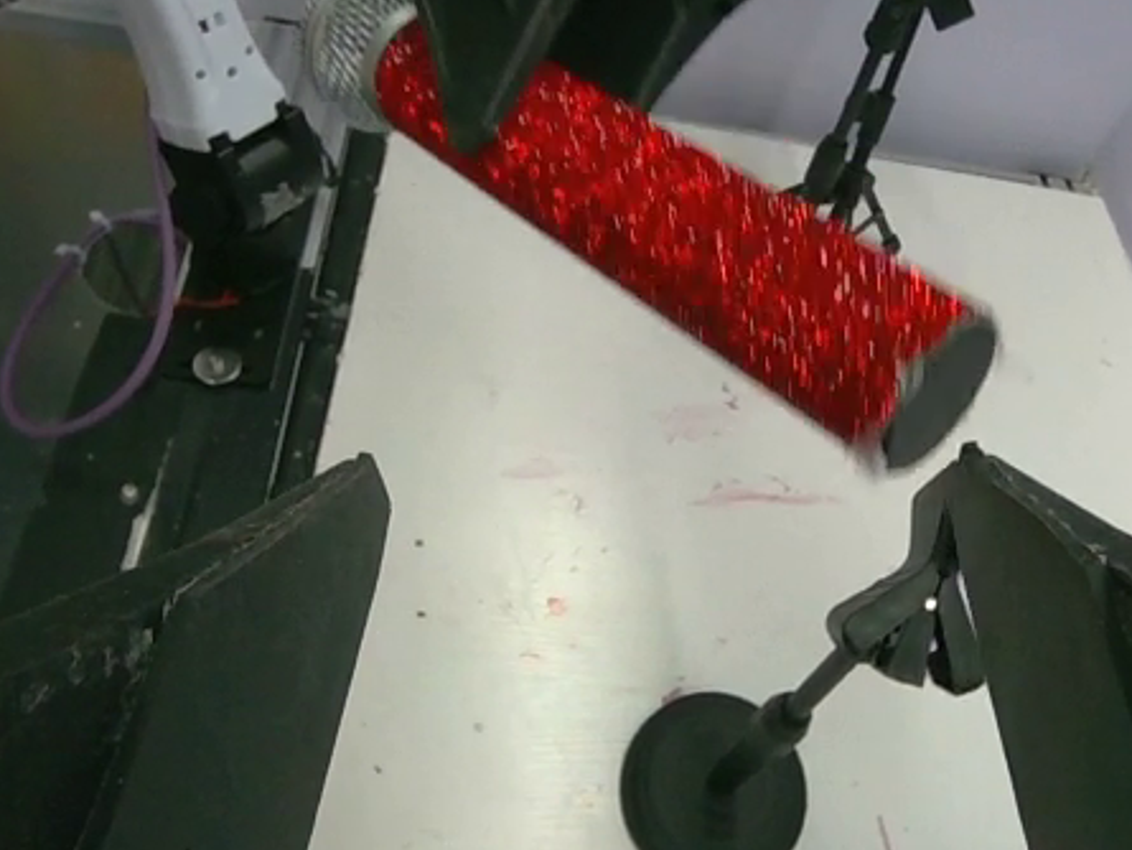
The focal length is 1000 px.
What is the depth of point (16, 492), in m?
0.580
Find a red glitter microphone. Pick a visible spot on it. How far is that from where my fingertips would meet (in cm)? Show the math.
Where the fingertips would meet: at (668, 484), depth: about 14.9 cm
Red glitter microphone: at (858, 339), depth: about 18.9 cm
Forward = object depth - fingertip depth = 18.9 - 14.9 = 4.0 cm
Right of the fingertips: about 3.4 cm
Down from the fingertips: about -2.2 cm
Straight-line distance = sqrt(forward^2 + right^2 + down^2) = sqrt(4.0^2 + 3.4^2 + (-2.2)^2) = 5.7 cm
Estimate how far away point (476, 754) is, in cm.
56.1
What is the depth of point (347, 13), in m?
0.275
